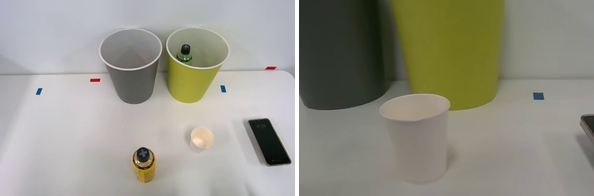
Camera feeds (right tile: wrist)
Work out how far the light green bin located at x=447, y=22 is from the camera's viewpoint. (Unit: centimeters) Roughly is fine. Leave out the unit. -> 43
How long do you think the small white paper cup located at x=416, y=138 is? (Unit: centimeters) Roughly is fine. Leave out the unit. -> 10
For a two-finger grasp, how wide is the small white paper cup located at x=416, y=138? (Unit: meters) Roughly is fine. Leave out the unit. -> 0.06
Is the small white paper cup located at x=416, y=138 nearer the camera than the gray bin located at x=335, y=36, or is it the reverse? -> small white paper cup
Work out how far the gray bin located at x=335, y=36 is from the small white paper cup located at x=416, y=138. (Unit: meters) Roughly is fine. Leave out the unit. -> 0.29
